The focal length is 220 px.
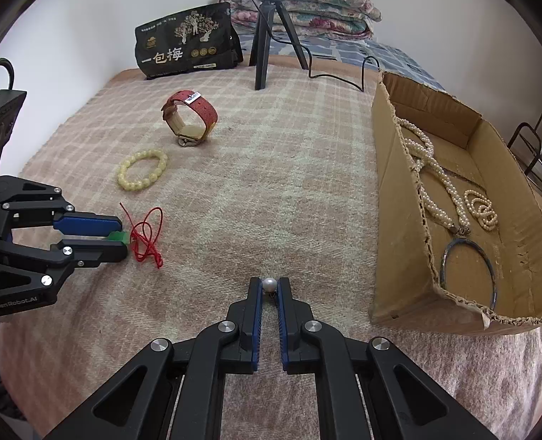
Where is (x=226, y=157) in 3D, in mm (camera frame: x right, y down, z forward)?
(-39, -54, 181)

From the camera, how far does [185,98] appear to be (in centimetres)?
15.9

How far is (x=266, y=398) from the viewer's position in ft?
0.274

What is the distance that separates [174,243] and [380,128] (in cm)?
18.9

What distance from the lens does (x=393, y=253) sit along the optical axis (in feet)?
0.318

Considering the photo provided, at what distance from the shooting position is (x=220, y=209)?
14.9 centimetres

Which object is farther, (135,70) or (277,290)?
(135,70)

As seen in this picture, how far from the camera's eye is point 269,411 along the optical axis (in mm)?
79

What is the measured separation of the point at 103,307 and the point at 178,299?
6.1 centimetres

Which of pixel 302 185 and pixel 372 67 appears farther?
pixel 372 67

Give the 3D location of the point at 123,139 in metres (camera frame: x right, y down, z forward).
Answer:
(-0.184, -0.103, 0.215)

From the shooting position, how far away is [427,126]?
20.5 cm

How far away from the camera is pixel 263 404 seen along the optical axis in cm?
8.2

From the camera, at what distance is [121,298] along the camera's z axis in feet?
0.368

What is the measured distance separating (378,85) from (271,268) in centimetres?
19.4

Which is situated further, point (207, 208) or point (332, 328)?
point (207, 208)

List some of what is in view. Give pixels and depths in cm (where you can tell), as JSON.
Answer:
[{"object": "dark bangle", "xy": [467, 267]}, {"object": "small white pearl earring", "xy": [269, 285], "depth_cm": 11.4}, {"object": "cardboard box", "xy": [398, 205], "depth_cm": 9.9}, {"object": "black tripod", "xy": [263, 42], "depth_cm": 24.4}, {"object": "black printed bag", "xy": [185, 45]}]

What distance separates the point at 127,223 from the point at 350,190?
0.174m
